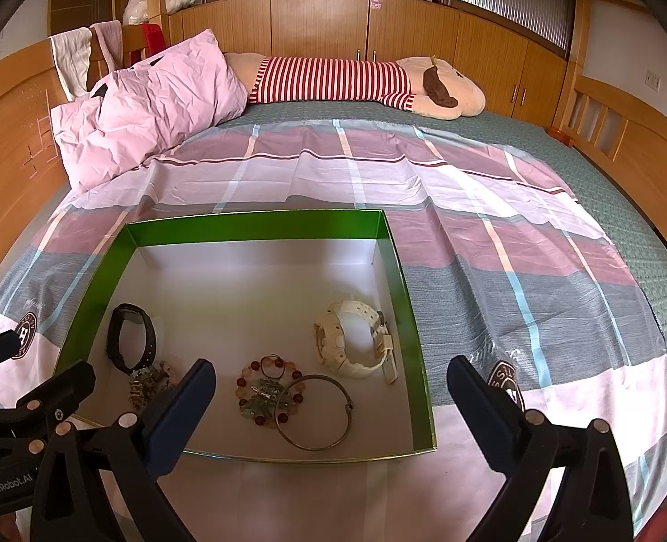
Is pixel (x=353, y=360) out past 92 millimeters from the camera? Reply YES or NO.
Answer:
YES
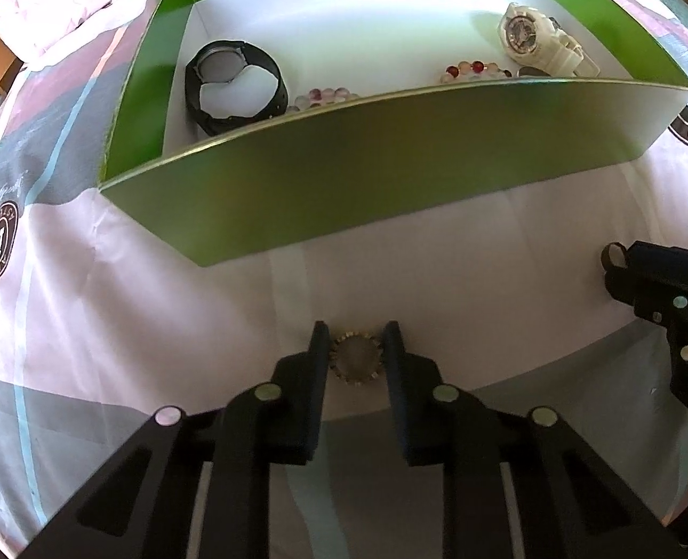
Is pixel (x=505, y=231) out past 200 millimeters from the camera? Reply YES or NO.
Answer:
NO
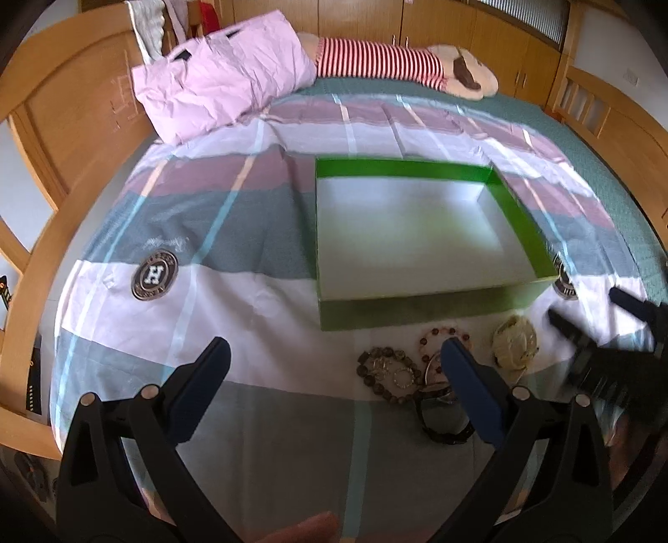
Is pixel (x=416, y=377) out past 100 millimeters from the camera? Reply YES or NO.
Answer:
YES
